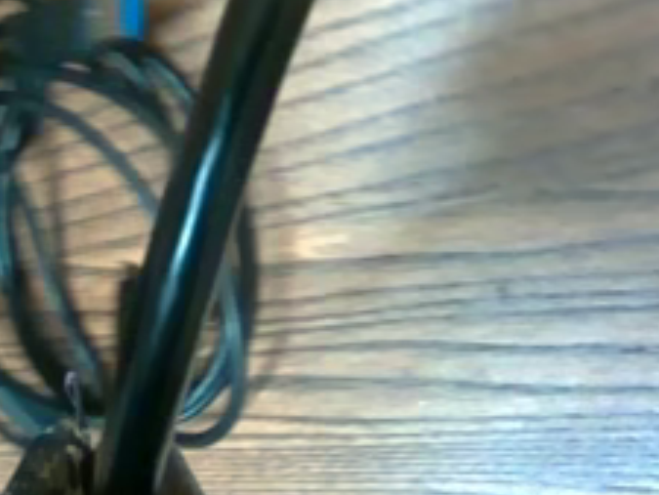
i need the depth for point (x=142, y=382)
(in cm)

roughly 7.9 centimeters

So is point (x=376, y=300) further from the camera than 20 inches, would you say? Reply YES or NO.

NO

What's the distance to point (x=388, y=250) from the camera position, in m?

roughly 0.233 meters

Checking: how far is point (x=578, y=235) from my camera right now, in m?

roughly 0.220 meters

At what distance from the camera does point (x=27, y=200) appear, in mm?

roughly 258 millimeters

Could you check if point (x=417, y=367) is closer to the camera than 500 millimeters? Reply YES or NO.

YES

